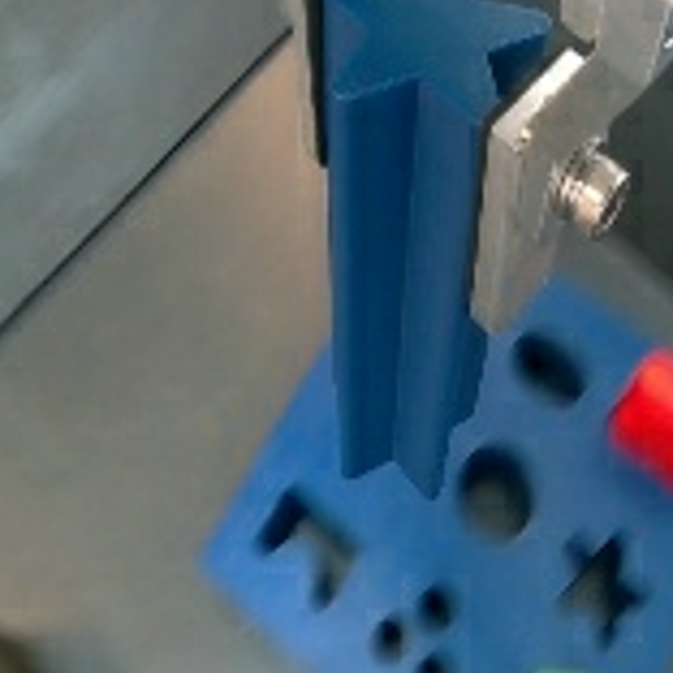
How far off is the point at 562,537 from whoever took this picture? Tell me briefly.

Roughly 35.8 centimeters.

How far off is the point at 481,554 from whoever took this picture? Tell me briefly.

Roughly 36.0 centimeters.

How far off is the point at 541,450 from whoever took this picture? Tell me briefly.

Roughly 37.5 centimeters.

